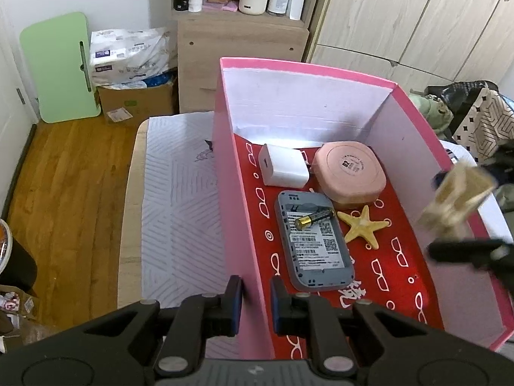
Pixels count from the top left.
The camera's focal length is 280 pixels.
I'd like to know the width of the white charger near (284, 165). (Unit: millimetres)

49 millimetres

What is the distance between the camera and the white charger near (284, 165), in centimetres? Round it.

Its depth is about 27 centimetres.

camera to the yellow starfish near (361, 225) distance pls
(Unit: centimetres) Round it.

It's about 27 centimetres away.

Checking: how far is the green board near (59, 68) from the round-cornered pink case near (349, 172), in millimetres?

Roughly 1433 millimetres.

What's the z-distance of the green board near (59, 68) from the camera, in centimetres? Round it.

Estimated at 100 centimetres.

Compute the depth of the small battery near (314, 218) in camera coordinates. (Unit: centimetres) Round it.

That's 26 centimetres.

